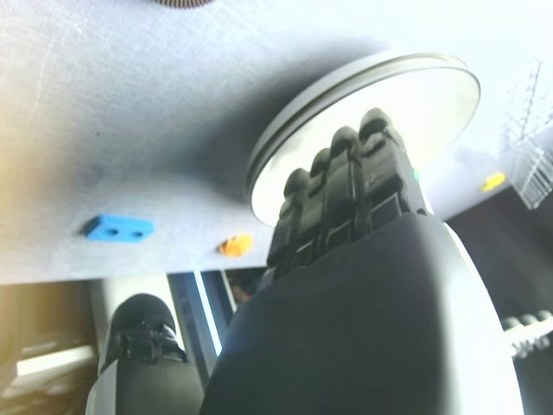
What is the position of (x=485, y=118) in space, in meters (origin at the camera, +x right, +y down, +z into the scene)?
(0.221, -0.120, 0.330)

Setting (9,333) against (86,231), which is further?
(9,333)

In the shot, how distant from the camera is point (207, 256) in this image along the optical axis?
1.181 feet

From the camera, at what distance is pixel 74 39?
0.107 meters

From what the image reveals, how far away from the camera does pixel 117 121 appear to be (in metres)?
0.146

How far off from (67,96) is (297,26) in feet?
0.367

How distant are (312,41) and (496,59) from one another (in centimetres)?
18.4

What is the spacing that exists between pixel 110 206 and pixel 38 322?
0.553 m

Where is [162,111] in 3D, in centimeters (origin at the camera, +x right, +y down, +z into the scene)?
(-7.1, -5.9, 15.2)

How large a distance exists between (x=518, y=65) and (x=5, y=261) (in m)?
0.456

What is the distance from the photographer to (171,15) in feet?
0.375

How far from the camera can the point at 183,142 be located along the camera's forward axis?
17.8 cm

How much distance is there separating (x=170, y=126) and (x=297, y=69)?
0.080 metres

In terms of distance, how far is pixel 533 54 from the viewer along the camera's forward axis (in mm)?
249

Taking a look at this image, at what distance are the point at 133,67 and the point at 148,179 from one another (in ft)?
0.273

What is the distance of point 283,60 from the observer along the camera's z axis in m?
0.156

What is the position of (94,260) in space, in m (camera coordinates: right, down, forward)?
(-0.182, 0.036, 0.256)

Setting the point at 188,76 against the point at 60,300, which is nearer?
the point at 188,76

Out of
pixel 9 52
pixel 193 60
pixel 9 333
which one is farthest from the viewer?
pixel 9 333

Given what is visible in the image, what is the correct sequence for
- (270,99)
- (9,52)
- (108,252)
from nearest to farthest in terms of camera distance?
(9,52) → (270,99) → (108,252)

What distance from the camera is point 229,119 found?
177 mm

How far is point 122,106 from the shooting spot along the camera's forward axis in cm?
14.0

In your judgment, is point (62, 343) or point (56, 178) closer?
point (56, 178)
